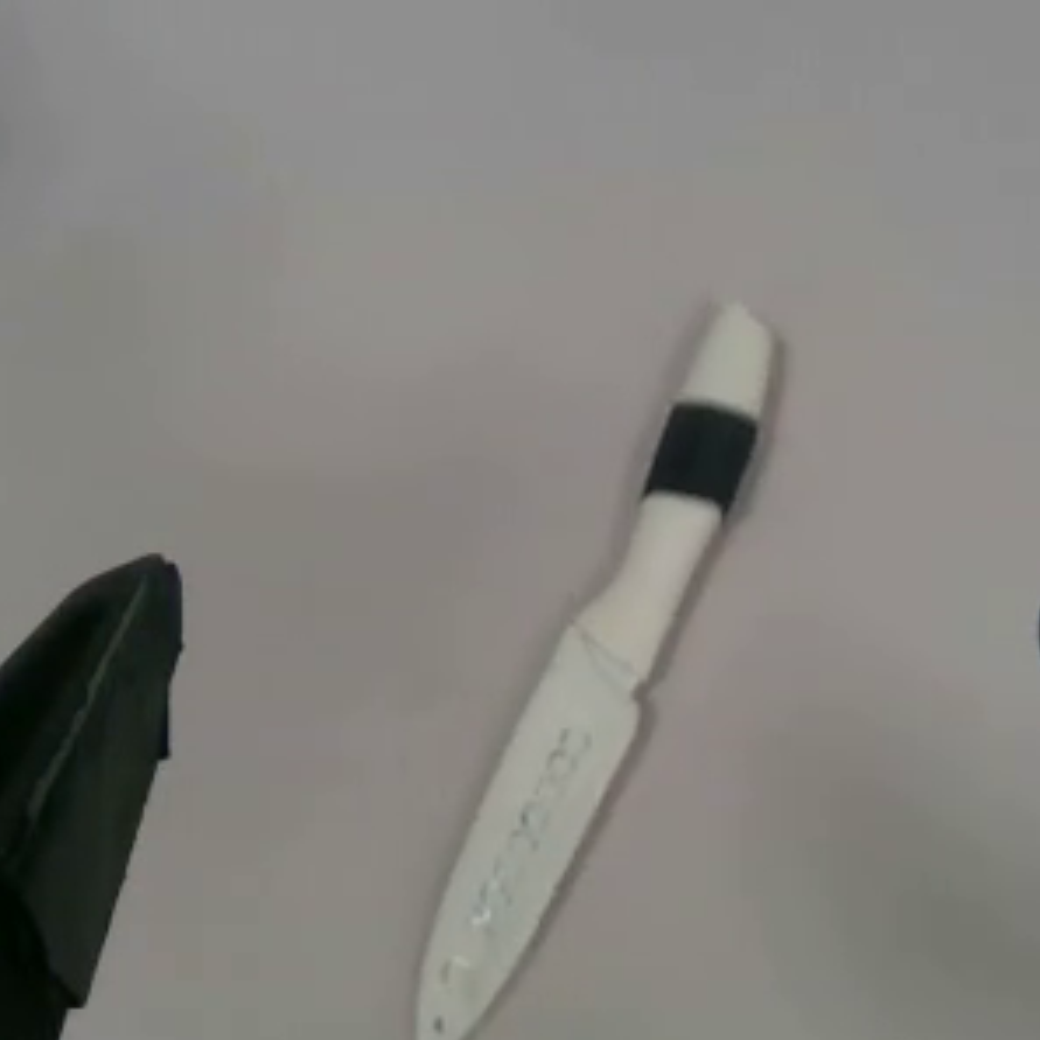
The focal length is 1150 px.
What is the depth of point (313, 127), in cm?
37.1
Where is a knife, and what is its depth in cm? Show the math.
Position in the image: (604, 684)
Opposite edges: (543, 672), (641, 719)
Apparent size = √((641 − 543)² + (719 − 672)²) = 109 px
True size ≈ 3.0 cm
Depth = focal length × true size / apparent size = 1150 × 3.0 / 109 = 31.7 cm
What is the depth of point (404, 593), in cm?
33.3
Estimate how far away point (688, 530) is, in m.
0.306
